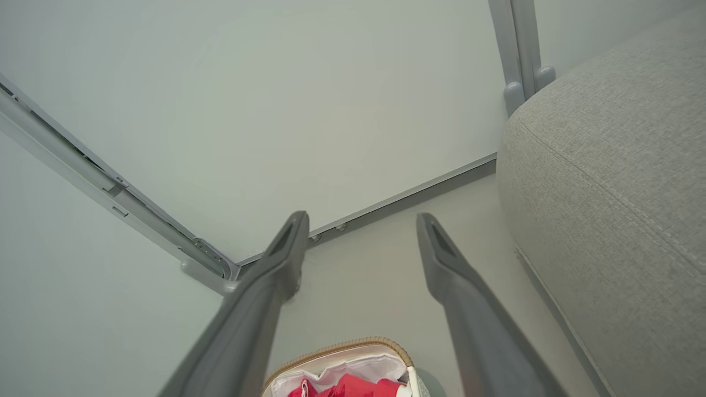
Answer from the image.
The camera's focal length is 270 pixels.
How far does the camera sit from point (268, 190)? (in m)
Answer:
approximately 0.741 meters
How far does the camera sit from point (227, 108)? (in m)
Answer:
approximately 0.601 meters
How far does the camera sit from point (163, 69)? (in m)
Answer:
approximately 0.542 meters
